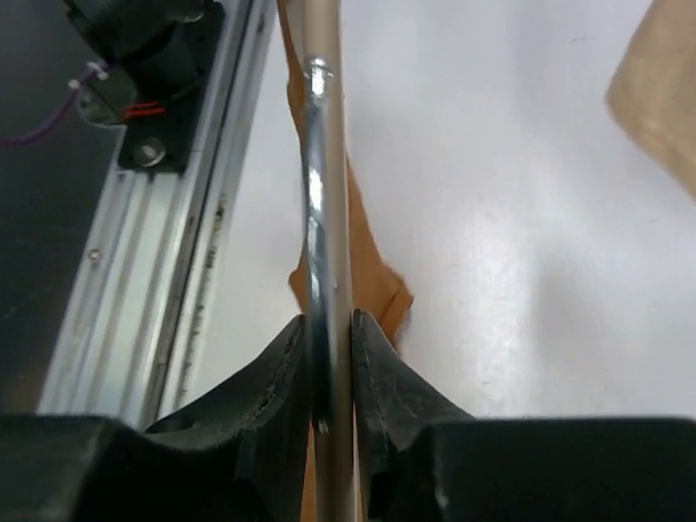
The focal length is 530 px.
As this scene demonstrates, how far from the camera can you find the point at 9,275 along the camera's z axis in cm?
47.5

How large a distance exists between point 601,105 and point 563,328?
0.195 m

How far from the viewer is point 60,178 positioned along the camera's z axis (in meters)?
0.506

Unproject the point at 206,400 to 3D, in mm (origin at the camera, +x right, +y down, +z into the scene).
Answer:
(-24, 23, 88)

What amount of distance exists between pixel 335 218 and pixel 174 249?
352 mm

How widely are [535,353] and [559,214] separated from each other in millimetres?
111

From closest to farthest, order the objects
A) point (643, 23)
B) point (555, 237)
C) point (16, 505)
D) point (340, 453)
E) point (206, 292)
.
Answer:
point (16, 505)
point (340, 453)
point (643, 23)
point (555, 237)
point (206, 292)

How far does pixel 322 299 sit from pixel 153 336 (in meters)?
0.338

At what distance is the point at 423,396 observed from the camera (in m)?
0.087

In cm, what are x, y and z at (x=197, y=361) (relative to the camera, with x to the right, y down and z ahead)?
(-11.9, 8.0, 41.5)

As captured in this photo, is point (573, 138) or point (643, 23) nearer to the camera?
point (643, 23)

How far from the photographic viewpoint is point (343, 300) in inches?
5.29

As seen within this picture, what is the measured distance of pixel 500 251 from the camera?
0.399m

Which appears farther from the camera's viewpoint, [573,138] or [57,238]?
[57,238]

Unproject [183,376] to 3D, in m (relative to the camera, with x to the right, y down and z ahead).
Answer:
(-0.131, 0.092, 0.419)

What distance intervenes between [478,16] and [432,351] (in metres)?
0.318

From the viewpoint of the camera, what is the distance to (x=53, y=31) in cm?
58.9

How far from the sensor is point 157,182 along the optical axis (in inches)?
19.13

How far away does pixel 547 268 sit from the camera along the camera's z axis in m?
0.387

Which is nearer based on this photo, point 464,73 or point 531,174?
point 531,174

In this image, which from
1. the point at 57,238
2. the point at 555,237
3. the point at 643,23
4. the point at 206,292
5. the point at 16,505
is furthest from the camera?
the point at 57,238

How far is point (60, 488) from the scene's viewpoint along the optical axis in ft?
0.106

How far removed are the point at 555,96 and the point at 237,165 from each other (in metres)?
0.284
